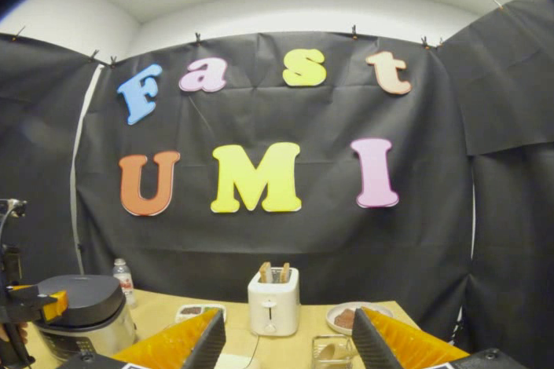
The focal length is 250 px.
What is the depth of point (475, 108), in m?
0.79
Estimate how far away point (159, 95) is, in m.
0.96
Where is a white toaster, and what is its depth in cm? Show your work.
Location: (273, 297)
Opposite edges: (249, 303), (300, 301)
Apparent size = √((300 − 249)² + (303 − 301)²) = 51 px
True size ≈ 12.9 cm
Distance from the camera = focal length × true size ÷ apparent size = 250 × 12.9 ÷ 51 = 63.2 cm
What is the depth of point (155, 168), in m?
0.97
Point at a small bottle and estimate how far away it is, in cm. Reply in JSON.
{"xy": [120, 272], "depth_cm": 68.3}
